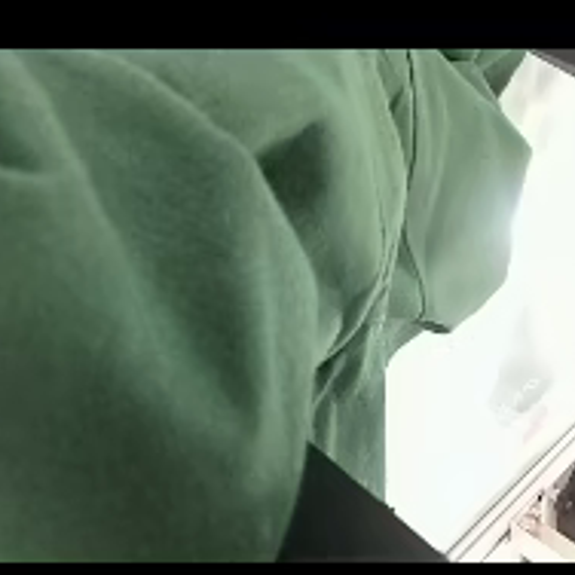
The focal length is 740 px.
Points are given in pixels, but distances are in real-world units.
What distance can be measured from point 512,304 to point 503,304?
15 millimetres

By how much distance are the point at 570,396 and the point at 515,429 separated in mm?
99

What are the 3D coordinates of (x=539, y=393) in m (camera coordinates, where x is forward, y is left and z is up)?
(0.550, -0.187, -0.078)

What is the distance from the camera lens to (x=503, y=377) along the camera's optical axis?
493 millimetres

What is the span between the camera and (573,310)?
569 mm

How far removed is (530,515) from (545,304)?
0.157 metres

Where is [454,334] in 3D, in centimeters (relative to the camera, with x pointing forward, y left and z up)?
(43.1, -9.7, -2.8)

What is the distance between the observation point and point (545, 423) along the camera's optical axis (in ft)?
1.869

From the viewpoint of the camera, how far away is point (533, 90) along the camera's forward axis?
1.461ft

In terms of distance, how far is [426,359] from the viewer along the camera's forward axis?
41.1 centimetres

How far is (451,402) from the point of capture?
0.443 metres

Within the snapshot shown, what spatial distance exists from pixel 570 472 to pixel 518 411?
108 mm

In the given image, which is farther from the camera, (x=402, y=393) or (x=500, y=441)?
(x=500, y=441)

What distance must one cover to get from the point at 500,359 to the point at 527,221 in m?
0.090

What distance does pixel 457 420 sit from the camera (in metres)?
0.454

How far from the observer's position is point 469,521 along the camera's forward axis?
496mm

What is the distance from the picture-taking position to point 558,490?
57.3cm

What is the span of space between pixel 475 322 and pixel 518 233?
67mm

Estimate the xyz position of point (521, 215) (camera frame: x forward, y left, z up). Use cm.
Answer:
(46.8, -14.6, 4.5)
